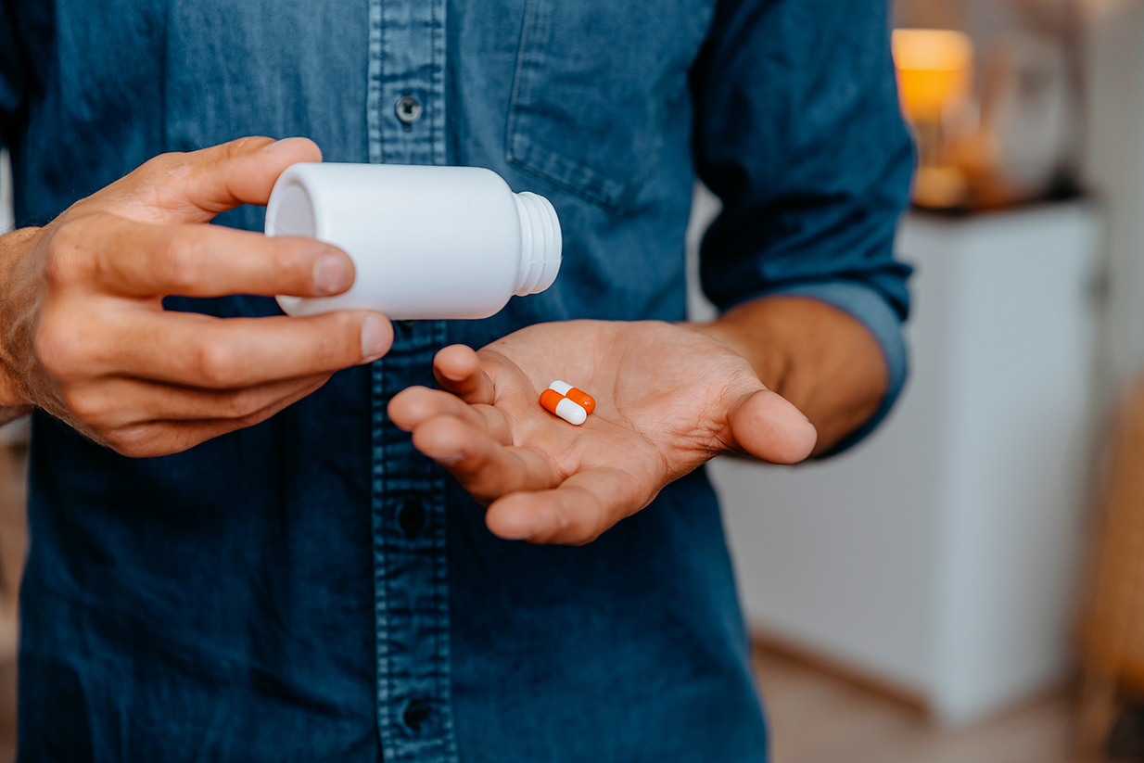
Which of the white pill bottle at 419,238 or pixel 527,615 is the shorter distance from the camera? The white pill bottle at 419,238
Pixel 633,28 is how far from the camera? 76 cm
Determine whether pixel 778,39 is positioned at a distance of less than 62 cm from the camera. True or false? False
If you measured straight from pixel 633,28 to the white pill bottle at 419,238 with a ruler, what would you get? 21 cm
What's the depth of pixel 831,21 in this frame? 84 cm
